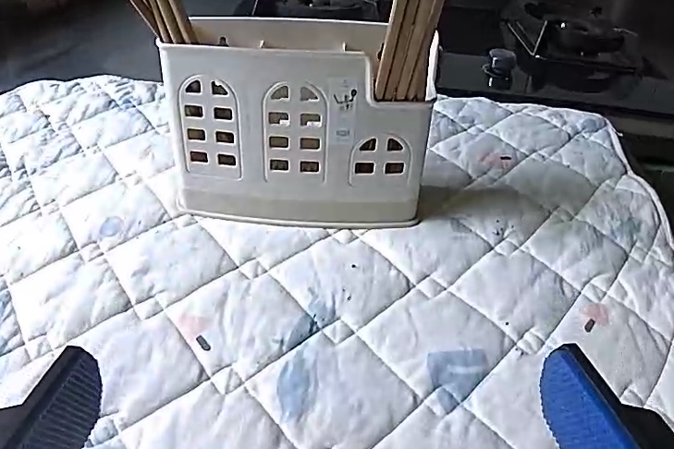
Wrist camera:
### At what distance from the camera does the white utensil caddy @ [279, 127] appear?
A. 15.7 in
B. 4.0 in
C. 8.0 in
A

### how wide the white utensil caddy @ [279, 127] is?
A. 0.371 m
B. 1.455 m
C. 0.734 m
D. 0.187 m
D

